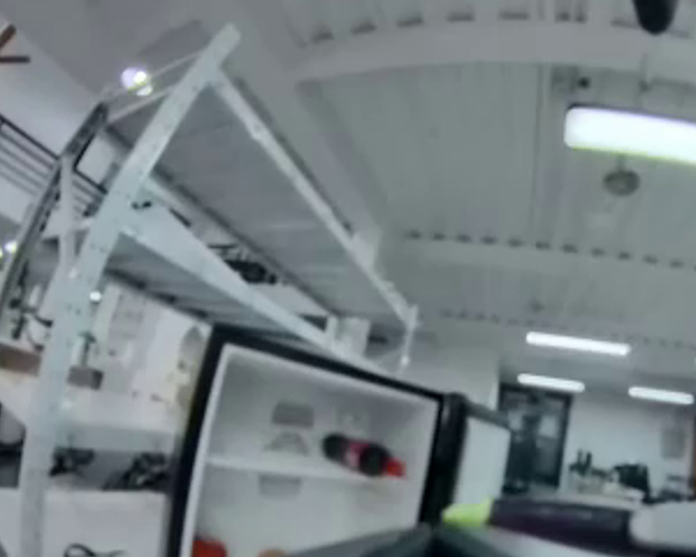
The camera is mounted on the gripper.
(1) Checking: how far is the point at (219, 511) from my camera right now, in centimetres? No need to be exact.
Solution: 56
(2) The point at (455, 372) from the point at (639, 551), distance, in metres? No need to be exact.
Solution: 5.40
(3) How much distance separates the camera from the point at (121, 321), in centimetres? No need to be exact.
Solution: 437
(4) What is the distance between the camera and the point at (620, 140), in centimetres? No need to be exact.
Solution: 123
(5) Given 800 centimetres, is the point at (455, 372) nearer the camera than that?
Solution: yes
